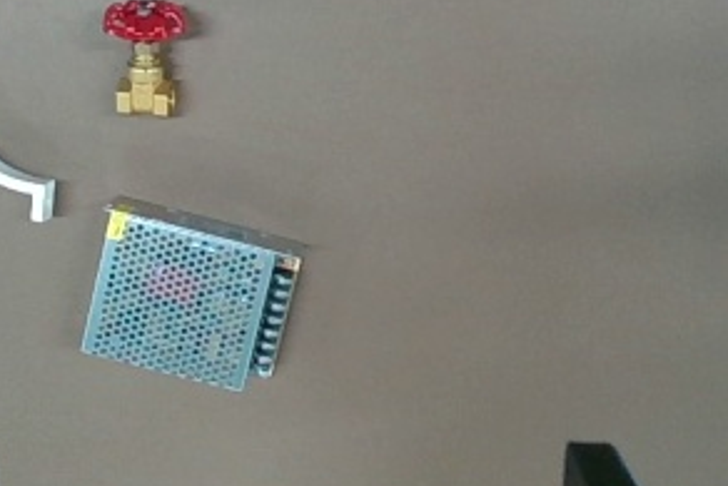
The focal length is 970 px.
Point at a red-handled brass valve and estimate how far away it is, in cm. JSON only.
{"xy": [145, 21], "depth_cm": 59.4}
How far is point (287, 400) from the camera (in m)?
0.671
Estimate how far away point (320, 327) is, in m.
0.662
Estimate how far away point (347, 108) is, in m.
0.639
